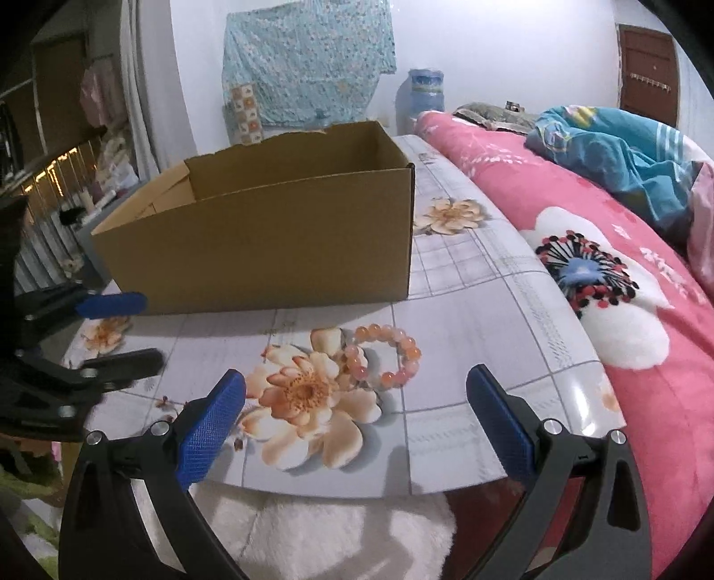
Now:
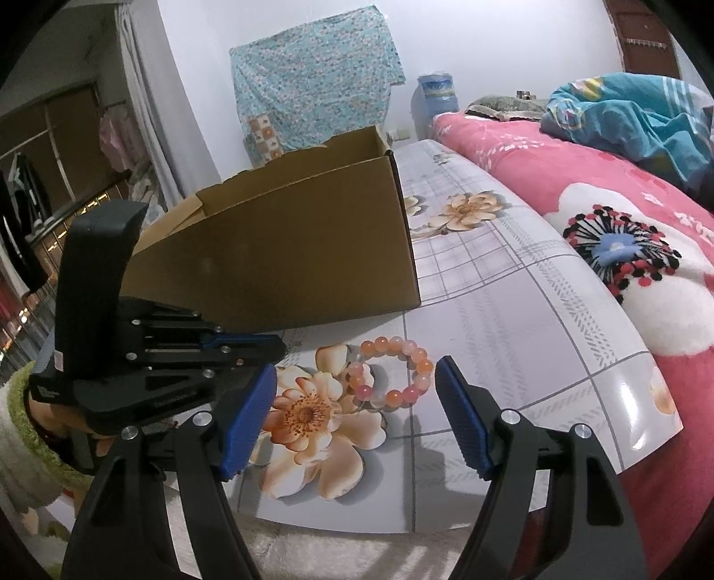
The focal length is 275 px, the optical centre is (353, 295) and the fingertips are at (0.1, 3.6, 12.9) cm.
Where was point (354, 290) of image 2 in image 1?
[347, 280]
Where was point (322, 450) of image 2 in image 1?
[324, 424]
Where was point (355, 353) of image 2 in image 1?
[349, 336]
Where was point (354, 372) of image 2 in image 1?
[350, 354]
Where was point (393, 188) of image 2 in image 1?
[408, 199]
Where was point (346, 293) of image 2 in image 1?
[339, 282]
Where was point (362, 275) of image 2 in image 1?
[361, 268]
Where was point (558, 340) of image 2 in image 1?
[526, 342]
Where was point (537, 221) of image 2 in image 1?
[514, 237]
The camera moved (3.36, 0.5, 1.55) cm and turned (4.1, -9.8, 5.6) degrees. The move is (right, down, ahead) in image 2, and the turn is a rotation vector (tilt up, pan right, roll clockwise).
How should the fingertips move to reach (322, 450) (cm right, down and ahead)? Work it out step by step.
In image 1: (324, 424)
Lens distortion: noticeable, but triangulation still works here
With the camera's turn undone = (324, 424) rotated by (-4.1, 9.8, -5.6) degrees = (385, 449)
Shift in x = 385 - 322 = 63 px
Pixels from centre = 385 - 353 = 32 px
Depth = (focal length * move right - pixels from centre * move ahead) / shift = (275 * 3.36 - 32 * 1.55) / 63 = (924 - 49.6) / 63 = 874.4 / 63 = 13.9 cm
Right of the camera: about -1.8 cm
Down from the camera: about 8.9 cm
From the fingertips = (right, down, depth) - fingertips = (-1.8, 8.9, 13.9) - (0.1, 3.6, 12.9) = (-1.9, 5.3, 1.0) cm
Between the fingers? no
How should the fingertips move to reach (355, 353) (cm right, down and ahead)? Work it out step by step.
In image 1: (349, 336)
Lens distortion: small
With the camera's turn undone = (349, 336) rotated by (-4.1, 9.8, -5.6) degrees = (402, 355)
Shift in x = 402 - 355 = 47 px
Pixels from centre = 402 - 353 = 49 px
Depth = (focal length * move right - pixels from centre * move ahead) / shift = (275 * 3.36 - 49 * 1.55) / 47 = (924 - 75.95) / 47 = 848.05 / 47 = 18.0 cm
Right of the camera = (x - centre x) * depth / focal length = (355 - 353) * 18.0 / 275 = 0.1 cm
Down from the camera = (y - centre y) * depth / focal length = (353 - 295) * 18.0 / 275 = 3.8 cm
From the fingertips = (right, down, depth) - fingertips = (0.1, 3.8, 18.0) - (0.1, 3.6, 12.9) = (0.0, 0.2, 5.1) cm
Between the fingers? no
